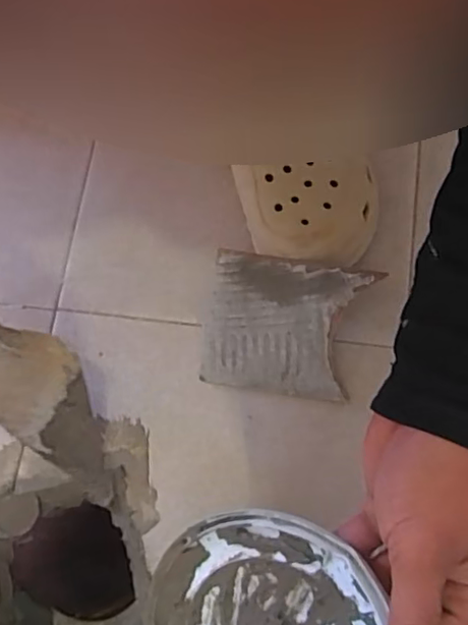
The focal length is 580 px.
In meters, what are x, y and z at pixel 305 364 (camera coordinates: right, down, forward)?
(0.058, 0.042, 0.458)

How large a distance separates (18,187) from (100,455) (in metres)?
0.253

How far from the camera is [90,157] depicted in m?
0.552

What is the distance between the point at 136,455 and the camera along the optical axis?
0.468 metres

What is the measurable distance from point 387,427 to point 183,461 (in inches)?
9.15

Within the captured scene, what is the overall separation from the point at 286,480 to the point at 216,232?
22.0 centimetres

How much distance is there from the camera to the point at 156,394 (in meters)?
0.483

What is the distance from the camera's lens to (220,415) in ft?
1.541

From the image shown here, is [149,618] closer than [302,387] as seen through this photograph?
Yes

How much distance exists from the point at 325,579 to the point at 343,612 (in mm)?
17

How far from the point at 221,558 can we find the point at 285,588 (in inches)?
1.58

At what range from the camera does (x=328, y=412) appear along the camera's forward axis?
1.510 feet

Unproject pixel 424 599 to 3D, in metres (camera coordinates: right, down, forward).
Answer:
(0.079, 0.119, 0.233)

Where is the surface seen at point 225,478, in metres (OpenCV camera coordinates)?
(-0.006, 0.130, 0.455)

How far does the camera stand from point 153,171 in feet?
1.791

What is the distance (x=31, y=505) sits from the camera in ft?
1.545

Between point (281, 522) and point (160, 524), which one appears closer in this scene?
point (281, 522)

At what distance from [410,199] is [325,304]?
0.148 meters

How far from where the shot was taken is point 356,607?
272mm

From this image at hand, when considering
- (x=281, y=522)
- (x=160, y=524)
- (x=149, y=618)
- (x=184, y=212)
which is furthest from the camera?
(x=184, y=212)

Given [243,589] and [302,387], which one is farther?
[302,387]

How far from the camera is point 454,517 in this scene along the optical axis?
232 mm

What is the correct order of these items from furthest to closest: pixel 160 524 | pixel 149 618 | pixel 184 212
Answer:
1. pixel 184 212
2. pixel 160 524
3. pixel 149 618
